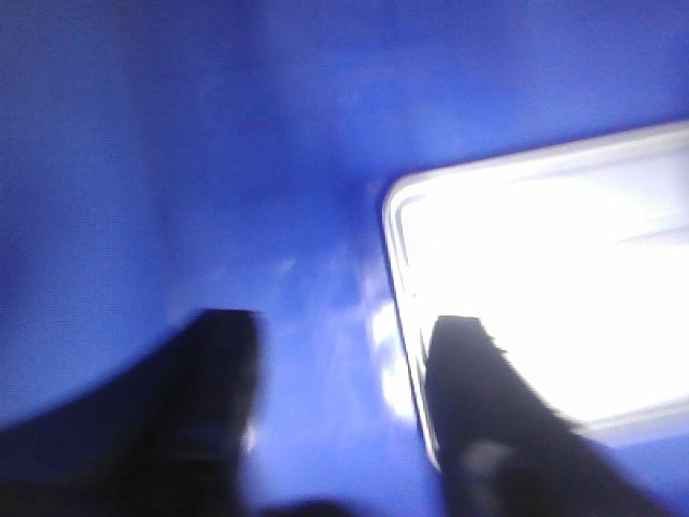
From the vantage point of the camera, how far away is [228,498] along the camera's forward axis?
0.09 meters

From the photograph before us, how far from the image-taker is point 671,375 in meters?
0.26

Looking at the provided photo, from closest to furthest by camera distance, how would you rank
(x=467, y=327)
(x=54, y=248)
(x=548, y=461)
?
(x=548, y=461) < (x=467, y=327) < (x=54, y=248)

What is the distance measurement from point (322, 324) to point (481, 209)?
96 mm

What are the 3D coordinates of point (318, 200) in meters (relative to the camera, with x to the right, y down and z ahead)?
(-0.007, -0.016, 0.255)

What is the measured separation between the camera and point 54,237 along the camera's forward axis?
24.0 centimetres

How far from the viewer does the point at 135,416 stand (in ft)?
0.22

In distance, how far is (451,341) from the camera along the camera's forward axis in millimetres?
100

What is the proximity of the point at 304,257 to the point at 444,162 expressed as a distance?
82 mm

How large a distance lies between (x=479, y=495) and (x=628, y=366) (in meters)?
0.22

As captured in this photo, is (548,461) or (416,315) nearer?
(548,461)

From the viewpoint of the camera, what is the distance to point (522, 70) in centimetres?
25.7

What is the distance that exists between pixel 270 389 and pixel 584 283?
0.16 meters

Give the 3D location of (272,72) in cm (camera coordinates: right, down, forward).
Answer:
(-2.9, -7.9, 25.9)

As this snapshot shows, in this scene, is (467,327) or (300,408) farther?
(300,408)

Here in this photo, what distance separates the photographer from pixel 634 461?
246 millimetres

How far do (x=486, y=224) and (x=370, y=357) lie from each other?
0.09m

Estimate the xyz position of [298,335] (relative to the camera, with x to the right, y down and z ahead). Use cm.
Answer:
(-1.6, 4.8, 25.6)

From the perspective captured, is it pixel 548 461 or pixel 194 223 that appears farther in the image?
pixel 194 223

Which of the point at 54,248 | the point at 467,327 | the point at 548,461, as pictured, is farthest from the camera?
the point at 54,248

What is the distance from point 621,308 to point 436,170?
0.11 m

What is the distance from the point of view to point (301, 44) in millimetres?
258

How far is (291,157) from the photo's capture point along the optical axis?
0.26 metres
